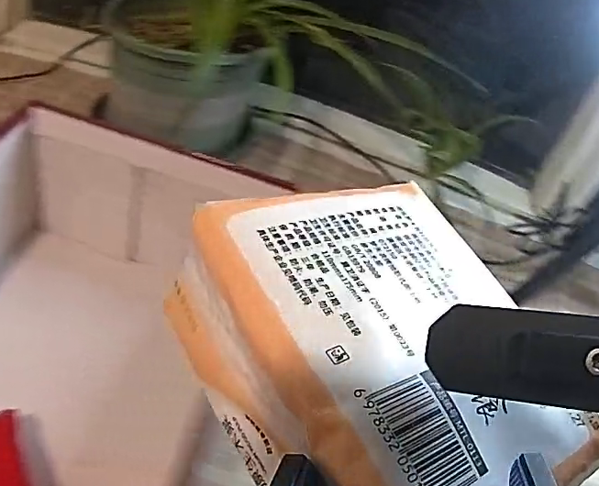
* **measured depth of the orange tissue pack @ (354, 347):** 12.1 cm.
* **the point at (150, 285) depth (from camera):** 37.7 cm.
* **more remote of the point at (443, 103) and the point at (315, 317):** The point at (443, 103).
* **the point at (31, 317) to the point at (312, 473) depth separation:** 22.0 cm.
* **estimated 3D distance, the orange tissue pack @ (354, 347) to the point at (150, 285):** 28.0 cm.
* **depth of the point at (405, 339):** 12.8 cm.
* **direct distance the point at (315, 317)–the point at (443, 103):** 42.0 cm.
* **depth reading for the point at (251, 407):** 12.9 cm.
